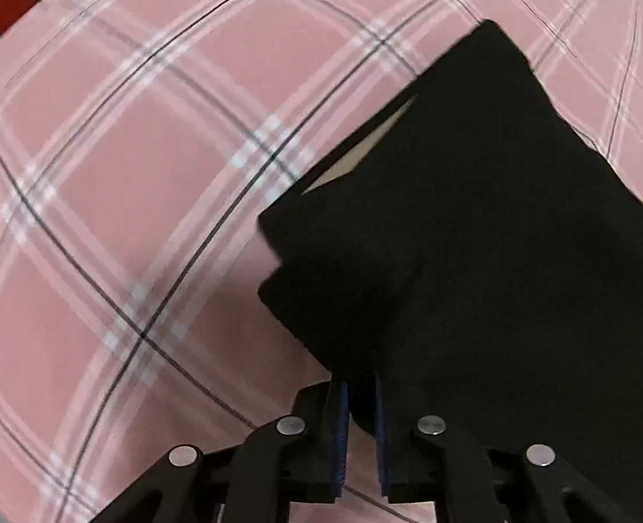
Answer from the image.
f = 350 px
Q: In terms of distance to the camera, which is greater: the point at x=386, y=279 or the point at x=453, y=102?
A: the point at x=453, y=102
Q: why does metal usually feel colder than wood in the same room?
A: metal conducts heat away from your hand faster than wood does, so it feels colder.
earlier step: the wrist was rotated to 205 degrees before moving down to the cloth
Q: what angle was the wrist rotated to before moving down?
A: the wrist was rotated to 205 degrees.
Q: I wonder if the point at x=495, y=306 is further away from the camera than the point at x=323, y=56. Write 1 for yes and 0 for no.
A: 0
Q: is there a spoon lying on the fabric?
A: no, there's no spoon
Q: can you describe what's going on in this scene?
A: a dark gripper is reaching in from the bottom, right by a piece of black cloth that looks folded. the cloth is lying on pink plaid fabric with white and dark lines, and a bit of something beige shows between its edges. there's also a small reddish patch in the top left corner.
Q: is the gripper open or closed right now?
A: slightly open, nearly closed
